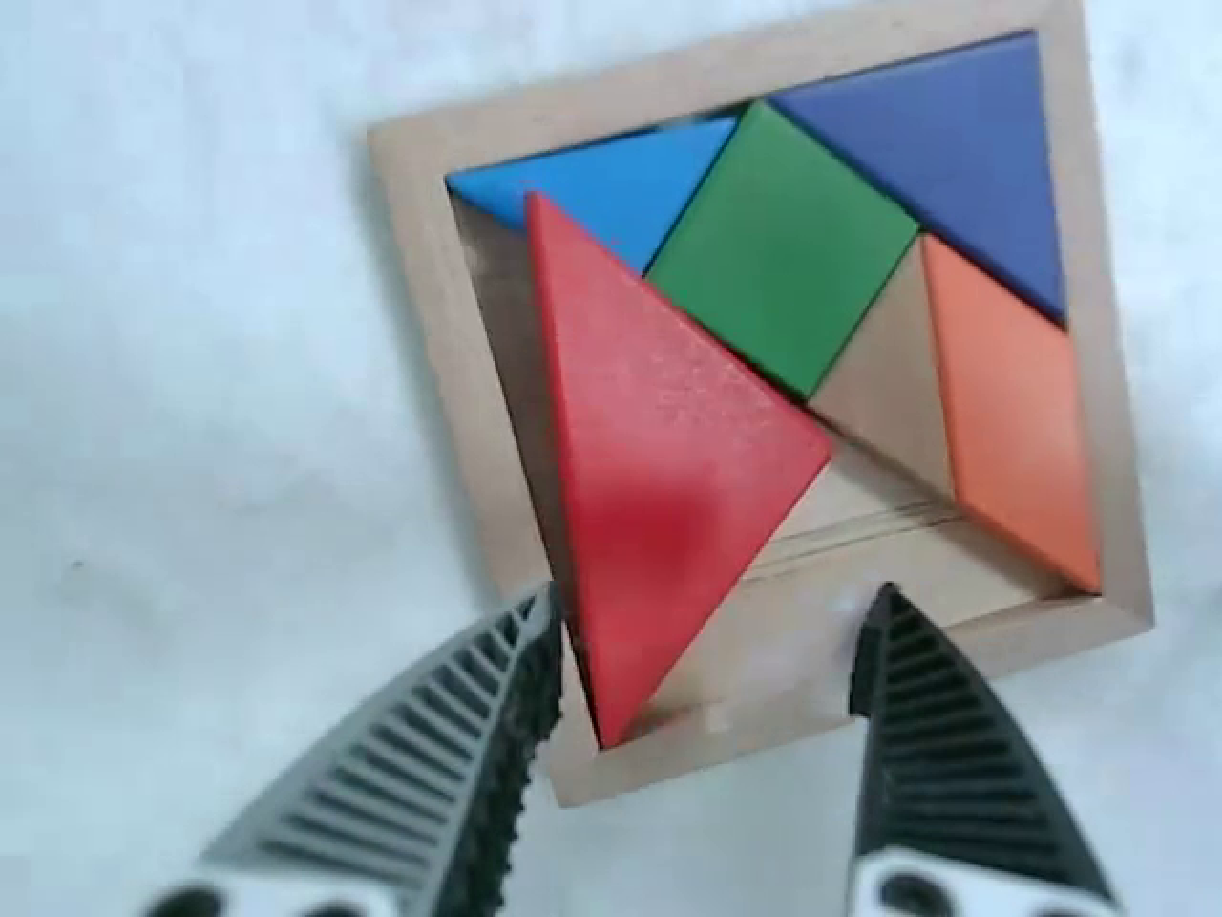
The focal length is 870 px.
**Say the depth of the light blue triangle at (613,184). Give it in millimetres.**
129 millimetres

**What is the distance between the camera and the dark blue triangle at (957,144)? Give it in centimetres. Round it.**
13 centimetres

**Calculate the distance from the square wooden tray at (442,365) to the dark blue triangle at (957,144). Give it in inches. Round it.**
3 inches

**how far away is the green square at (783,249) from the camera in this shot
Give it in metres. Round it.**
0.13 metres

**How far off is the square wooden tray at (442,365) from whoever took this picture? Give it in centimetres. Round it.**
13 centimetres

